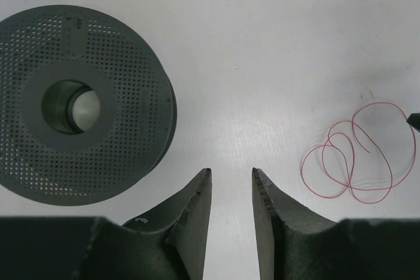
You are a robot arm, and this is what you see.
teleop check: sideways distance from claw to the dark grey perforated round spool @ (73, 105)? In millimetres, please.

left by 201 millimetres

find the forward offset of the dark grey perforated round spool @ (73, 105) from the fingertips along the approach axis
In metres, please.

about 0.16 metres

